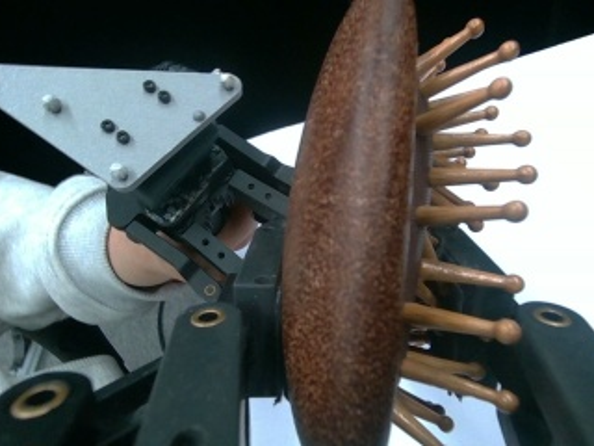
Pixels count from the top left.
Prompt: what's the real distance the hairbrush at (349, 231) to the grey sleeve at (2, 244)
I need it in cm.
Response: 38.1 cm

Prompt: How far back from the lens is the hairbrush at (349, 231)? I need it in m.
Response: 0.059 m

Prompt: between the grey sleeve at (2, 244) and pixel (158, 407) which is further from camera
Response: The grey sleeve at (2, 244)

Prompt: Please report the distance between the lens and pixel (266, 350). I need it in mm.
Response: 78 mm

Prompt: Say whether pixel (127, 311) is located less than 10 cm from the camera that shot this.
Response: No

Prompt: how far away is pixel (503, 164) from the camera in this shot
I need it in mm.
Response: 344 mm

